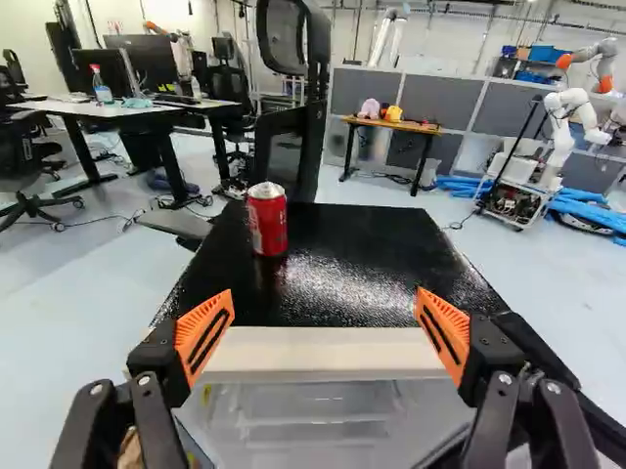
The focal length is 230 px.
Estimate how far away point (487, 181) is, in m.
2.426
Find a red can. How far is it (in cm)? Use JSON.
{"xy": [266, 195], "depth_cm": 32.1}
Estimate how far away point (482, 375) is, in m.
0.112
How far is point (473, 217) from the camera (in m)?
2.434
